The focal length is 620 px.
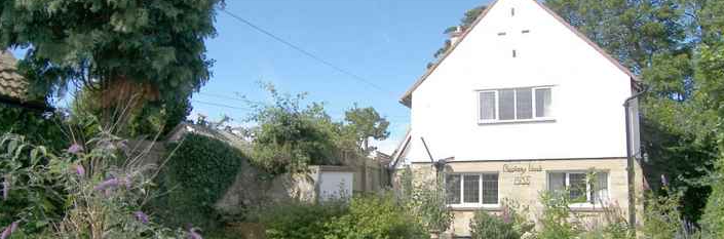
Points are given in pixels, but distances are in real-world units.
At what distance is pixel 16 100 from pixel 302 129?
932 centimetres

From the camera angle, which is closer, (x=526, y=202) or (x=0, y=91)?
(x=0, y=91)

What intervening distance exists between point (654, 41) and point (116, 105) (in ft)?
98.8

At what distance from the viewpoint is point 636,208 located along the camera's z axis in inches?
648

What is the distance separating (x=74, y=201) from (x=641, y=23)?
34710 millimetres

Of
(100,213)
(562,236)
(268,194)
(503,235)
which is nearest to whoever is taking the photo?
(100,213)

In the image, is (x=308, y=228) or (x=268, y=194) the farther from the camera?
(x=268, y=194)

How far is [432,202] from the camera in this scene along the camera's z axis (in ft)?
59.3

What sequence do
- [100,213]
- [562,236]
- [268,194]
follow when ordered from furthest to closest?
[268,194] > [562,236] > [100,213]

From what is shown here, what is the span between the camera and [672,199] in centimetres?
1119

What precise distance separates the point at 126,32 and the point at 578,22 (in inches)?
1252

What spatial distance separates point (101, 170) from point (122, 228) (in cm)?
70

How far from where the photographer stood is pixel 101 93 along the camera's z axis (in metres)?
12.1

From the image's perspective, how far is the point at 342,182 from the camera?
2027cm

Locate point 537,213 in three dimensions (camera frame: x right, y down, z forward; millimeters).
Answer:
(5088, 2738, 17940)

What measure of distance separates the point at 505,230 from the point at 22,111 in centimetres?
1135

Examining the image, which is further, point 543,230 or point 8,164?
point 543,230

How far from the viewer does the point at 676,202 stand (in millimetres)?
11414

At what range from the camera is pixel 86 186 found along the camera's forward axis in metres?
4.96

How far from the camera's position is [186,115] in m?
22.3

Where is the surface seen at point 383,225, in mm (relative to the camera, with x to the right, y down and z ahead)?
(403, 1973, 11571)

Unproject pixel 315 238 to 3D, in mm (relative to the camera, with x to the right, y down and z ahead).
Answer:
(-874, 2254, 11743)

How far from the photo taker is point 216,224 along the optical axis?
1726 centimetres
